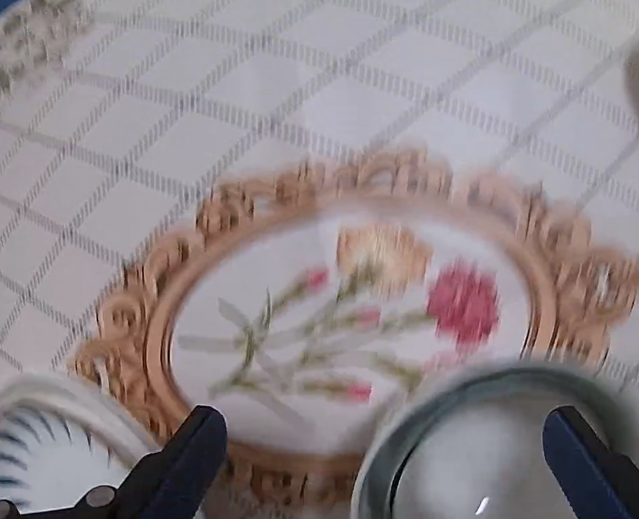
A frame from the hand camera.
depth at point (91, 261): 262 mm
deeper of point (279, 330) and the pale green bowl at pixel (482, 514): point (279, 330)
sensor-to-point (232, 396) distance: 242 mm
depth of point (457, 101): 245 mm
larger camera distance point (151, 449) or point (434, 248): point (434, 248)
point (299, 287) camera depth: 244 mm
